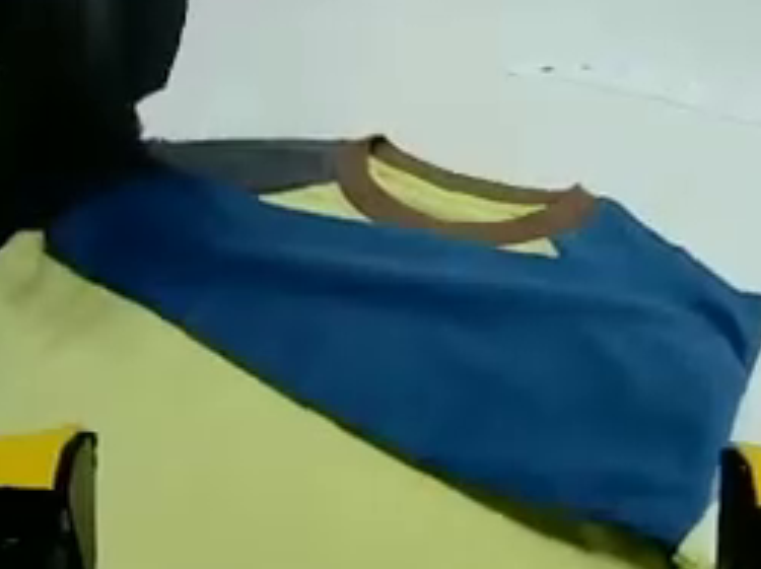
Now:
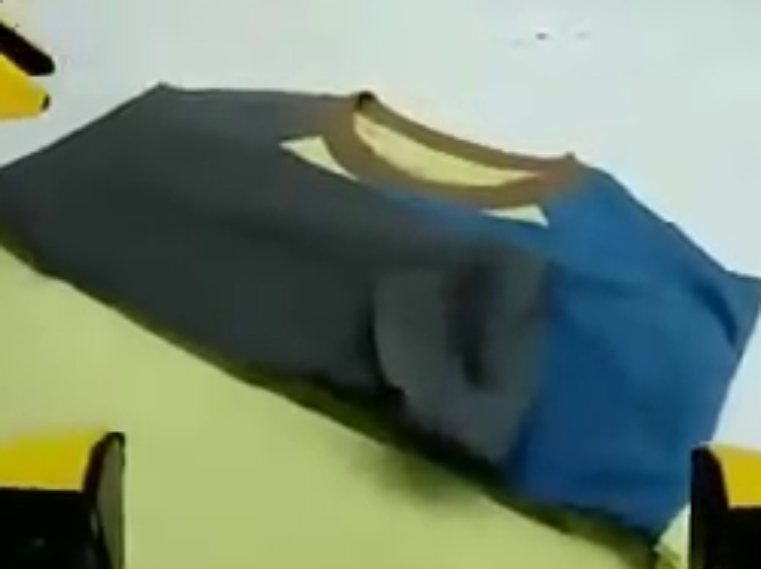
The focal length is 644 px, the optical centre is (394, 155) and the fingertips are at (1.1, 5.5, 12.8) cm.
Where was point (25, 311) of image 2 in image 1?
[59, 353]
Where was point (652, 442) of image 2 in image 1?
[669, 456]
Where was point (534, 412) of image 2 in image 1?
[554, 431]
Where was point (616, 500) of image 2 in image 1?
[635, 511]
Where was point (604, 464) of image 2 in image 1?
[622, 477]
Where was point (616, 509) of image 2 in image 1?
[634, 521]
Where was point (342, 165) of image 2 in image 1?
[357, 208]
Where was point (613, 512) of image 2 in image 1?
[631, 524]
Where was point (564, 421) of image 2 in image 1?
[583, 438]
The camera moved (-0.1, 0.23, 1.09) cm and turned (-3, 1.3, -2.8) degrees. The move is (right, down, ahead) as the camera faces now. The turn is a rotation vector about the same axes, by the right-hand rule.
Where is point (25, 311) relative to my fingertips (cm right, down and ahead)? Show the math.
Same point in image 1: (59, 353)
Lens distortion: too large to triangulate
Depth ≈ 21.4 cm
Right of the camera ≈ -14.2 cm
Down from the camera ≈ 6.1 cm
Offset = (right, down, depth) − fingertips = (-14.2, 6.1, 21.4) − (1.1, 5.5, 12.8) = (-15.3, 0.6, 8.6) cm
Between the fingers? no
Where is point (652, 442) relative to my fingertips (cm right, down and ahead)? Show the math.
Same point in image 1: (669, 456)
Lens distortion: too large to triangulate
Depth ≈ 17.1 cm
Right of the camera ≈ 7.9 cm
Down from the camera ≈ 8.8 cm
Offset = (right, down, depth) − fingertips = (7.9, 8.8, 17.1) − (1.1, 5.5, 12.8) = (6.8, 3.3, 4.3) cm
Between the fingers? no
